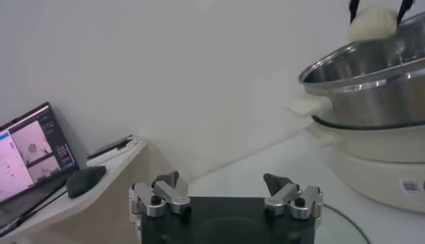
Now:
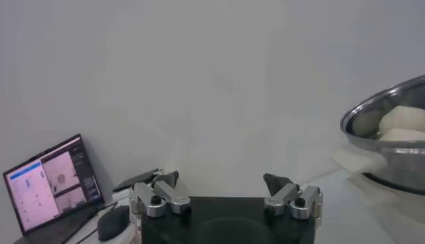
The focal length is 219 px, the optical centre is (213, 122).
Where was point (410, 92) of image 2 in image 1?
[365, 48]
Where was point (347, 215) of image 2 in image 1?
[308, 166]
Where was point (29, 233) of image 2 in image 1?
[4, 204]
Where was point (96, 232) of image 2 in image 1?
[67, 192]
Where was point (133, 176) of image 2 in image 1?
[108, 143]
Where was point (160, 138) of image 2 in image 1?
[132, 104]
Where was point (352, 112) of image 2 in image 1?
[313, 67]
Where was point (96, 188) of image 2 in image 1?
[70, 156]
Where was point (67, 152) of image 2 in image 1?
[36, 122]
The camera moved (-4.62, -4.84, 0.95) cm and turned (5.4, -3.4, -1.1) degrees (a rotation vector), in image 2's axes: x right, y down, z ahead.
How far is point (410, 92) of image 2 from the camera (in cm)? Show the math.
Same point in image 1: (365, 48)
Lens distortion: small
Without the rotation = (365, 48) rotated by (-5.4, 3.4, 1.1) degrees = (382, 71)
Parallax in x = 382 - 410 = -28 px
Pixels from centre = 382 - 213 = 169 px
Depth = (focal length * move right - pixels from centre * move ahead) / parallax = (219 * (-4.62) - 169 * 0.95) / (-28) = (-1011.78 - 160.55) / (-28) = -1172.33 / (-28) = 41.9 cm
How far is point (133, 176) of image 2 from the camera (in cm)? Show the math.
Same point in image 1: (108, 143)
Lens distortion: small
Without the rotation = (108, 143) rotated by (-5.4, 3.4, 1.1) degrees = (122, 161)
Parallax in y = 161 - 176 = -15 px
Pixels from centre = 161 - 122 = 39 px
Depth = (focal length * move down - pixels from centre * move ahead) / parallax = (219 * (-4.84) - 39 * 0.95) / (-15) = (-1059.96 - 37.05) / (-15) = -1097.01 / (-15) = 73.1 cm
